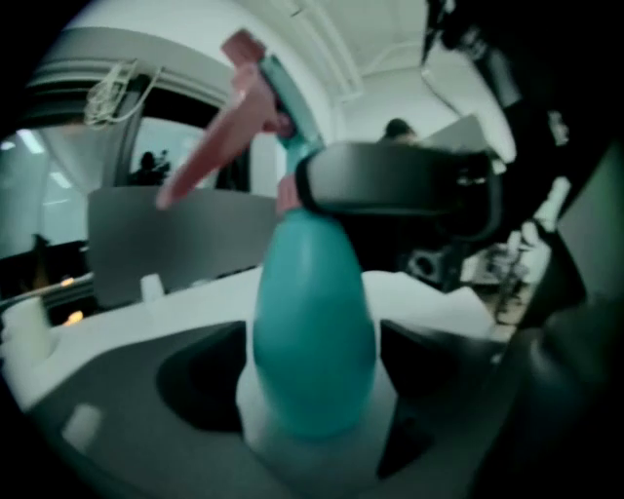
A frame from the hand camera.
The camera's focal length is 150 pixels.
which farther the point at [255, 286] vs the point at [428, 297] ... The point at [255, 286]
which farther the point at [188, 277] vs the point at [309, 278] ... The point at [188, 277]
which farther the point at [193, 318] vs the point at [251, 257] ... The point at [251, 257]
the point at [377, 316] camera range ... 186 mm
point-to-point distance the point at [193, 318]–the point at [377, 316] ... 274 mm
